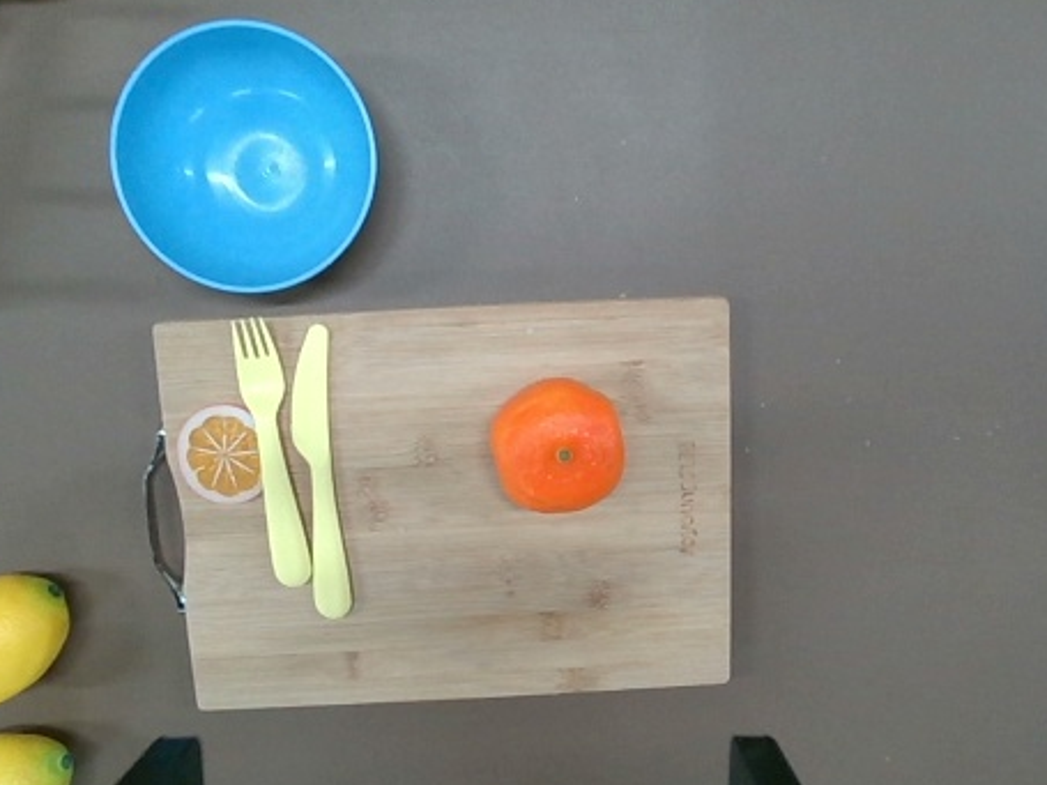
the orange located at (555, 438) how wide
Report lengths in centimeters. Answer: 6.7 cm.
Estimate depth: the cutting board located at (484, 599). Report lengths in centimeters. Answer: 53.8 cm.
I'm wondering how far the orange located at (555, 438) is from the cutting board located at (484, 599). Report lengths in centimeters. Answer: 13.1 cm.
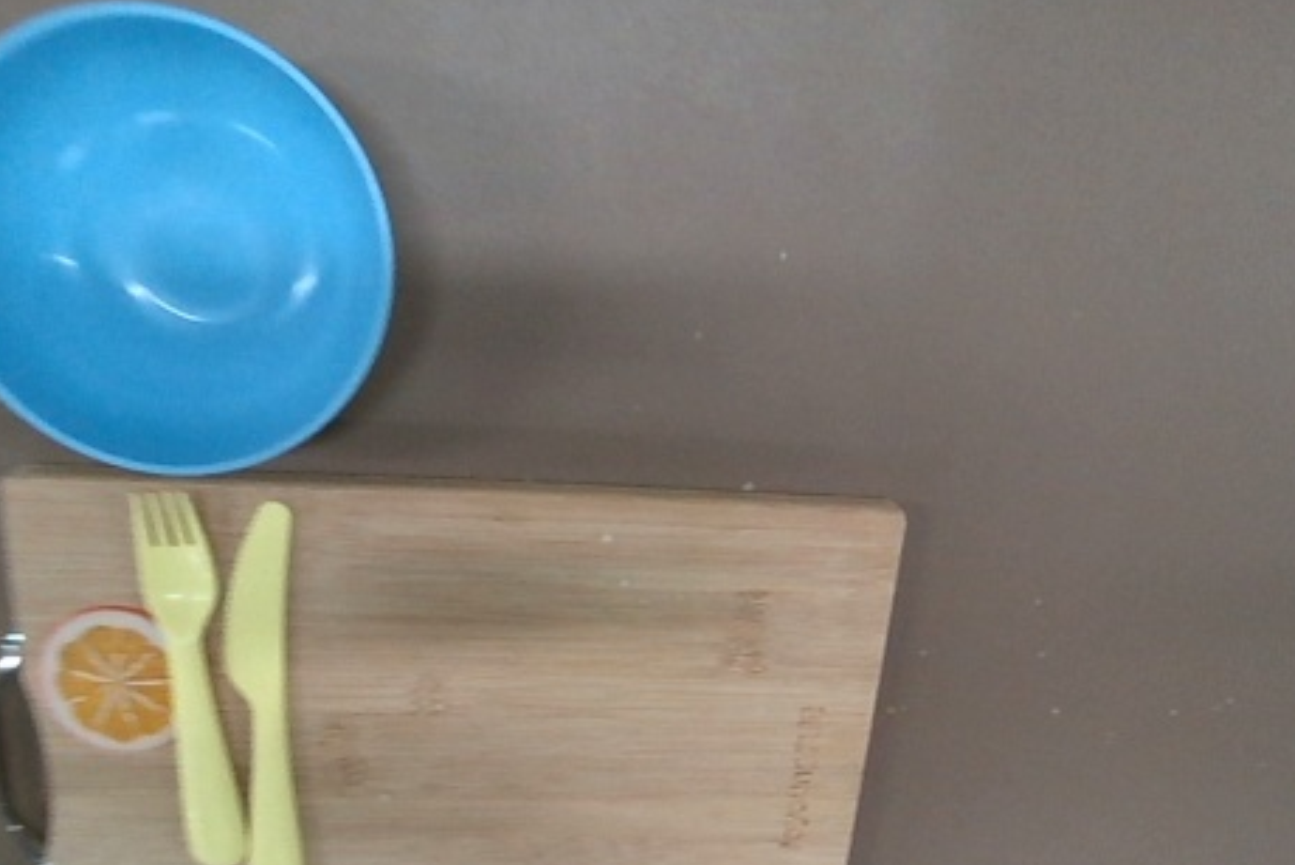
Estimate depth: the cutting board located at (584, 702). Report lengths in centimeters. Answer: 43.1 cm.
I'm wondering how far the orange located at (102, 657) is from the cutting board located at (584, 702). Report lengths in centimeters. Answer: 18.1 cm.
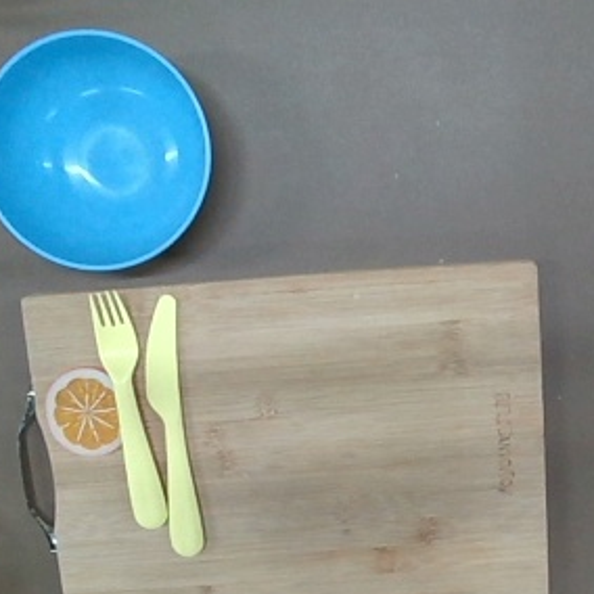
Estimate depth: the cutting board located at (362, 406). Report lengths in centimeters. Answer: 52.7 cm.
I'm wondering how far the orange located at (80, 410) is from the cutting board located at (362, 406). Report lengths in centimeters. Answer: 18.3 cm.
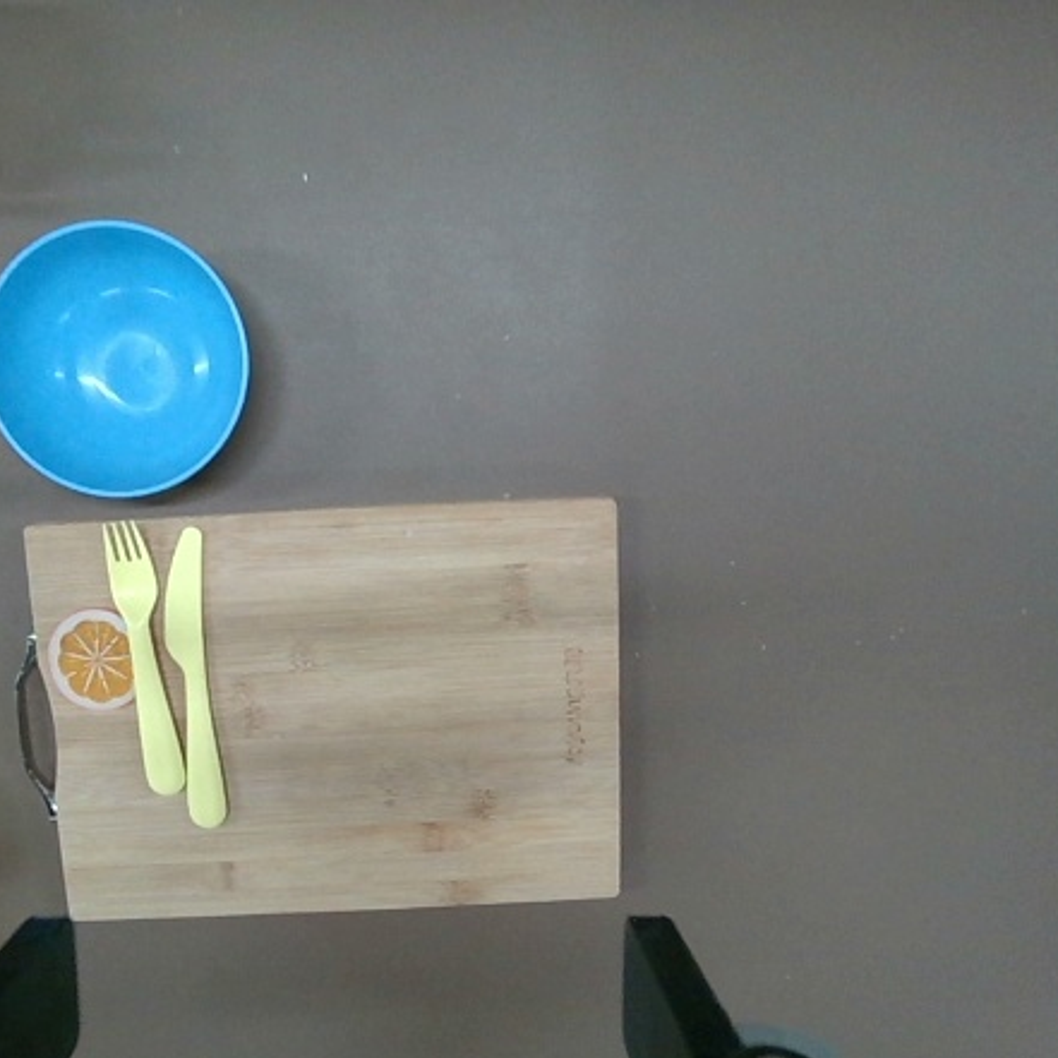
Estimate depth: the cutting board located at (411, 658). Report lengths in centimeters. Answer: 52.7 cm.
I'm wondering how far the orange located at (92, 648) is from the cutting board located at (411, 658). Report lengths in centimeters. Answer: 18.0 cm.
